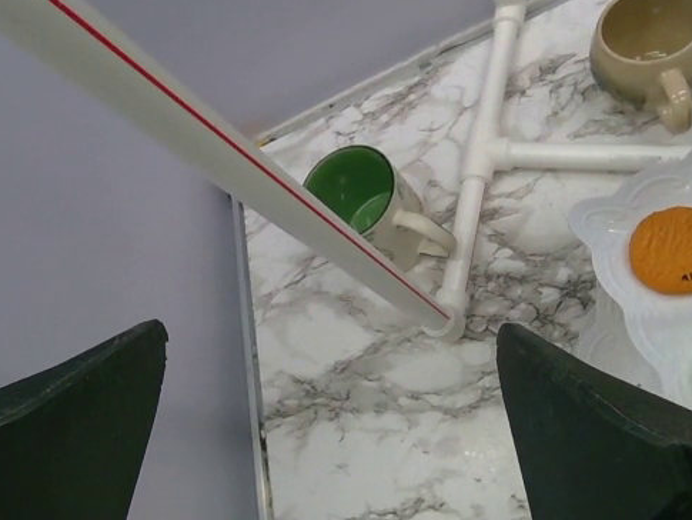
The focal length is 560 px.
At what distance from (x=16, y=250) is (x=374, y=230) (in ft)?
1.001

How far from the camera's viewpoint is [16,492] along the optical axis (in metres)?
0.085

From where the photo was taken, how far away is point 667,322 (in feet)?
0.809

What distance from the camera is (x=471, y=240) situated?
1.824 feet

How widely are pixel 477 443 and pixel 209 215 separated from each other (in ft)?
1.466

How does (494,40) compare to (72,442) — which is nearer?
(72,442)

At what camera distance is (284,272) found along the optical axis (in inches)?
26.61

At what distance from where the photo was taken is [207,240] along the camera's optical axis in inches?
28.62

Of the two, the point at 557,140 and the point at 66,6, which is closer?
the point at 66,6

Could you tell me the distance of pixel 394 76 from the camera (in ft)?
2.311

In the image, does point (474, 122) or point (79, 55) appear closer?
point (79, 55)

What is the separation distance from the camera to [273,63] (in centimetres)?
68.1

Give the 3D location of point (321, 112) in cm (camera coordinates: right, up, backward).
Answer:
(-3.2, 19.5, -73.9)

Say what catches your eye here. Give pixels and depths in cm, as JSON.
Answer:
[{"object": "stand", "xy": [669, 332], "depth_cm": 24.4}, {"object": "green-lined mug", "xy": [358, 193], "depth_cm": 58.1}]

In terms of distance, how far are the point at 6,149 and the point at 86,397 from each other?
0.478 metres

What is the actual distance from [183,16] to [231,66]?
0.285 feet

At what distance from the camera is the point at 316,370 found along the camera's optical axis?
0.612 meters

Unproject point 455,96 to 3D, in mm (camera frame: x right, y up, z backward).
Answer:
(128, 189, -647)
